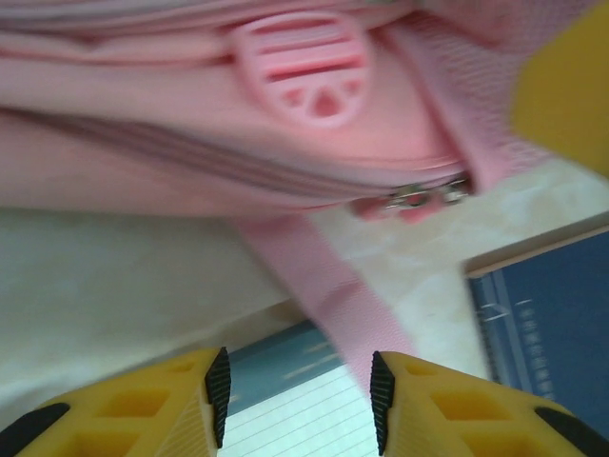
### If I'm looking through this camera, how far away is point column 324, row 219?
14.4 cm

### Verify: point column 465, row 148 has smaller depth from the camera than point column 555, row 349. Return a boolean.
True

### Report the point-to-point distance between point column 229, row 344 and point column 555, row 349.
13.5 cm

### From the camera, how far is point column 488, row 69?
10.3 cm

